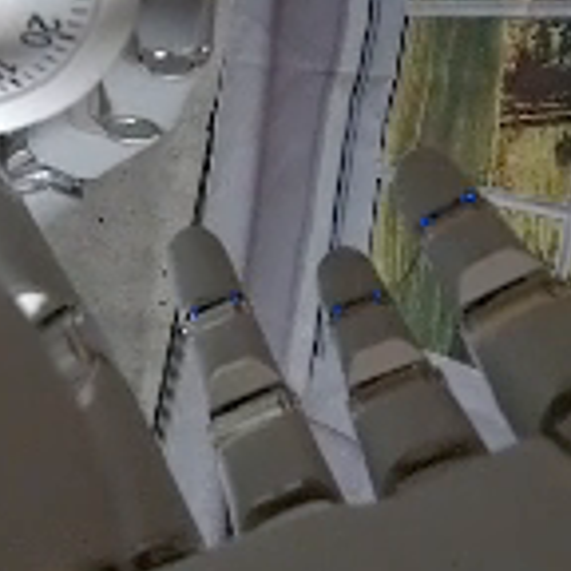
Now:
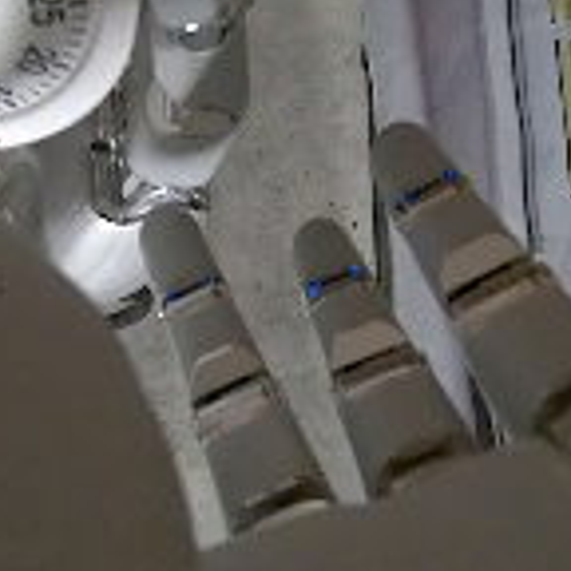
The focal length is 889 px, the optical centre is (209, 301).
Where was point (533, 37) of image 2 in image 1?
[360, 168]
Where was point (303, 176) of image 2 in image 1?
[126, 214]
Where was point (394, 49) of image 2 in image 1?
[241, 126]
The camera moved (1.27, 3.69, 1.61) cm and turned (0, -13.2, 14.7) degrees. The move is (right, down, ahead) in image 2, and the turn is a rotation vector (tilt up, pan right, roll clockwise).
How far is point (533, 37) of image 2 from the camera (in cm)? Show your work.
In image 1: (360, 168)
Lens distortion: small, but non-square pixels can throw off triangulation
Estimated depth ≈ 73.0 cm
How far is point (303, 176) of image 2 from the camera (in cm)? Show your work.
In image 1: (126, 214)
Lens distortion: small, but non-square pixels can throw off triangulation
Estimated depth ≈ 103.2 cm
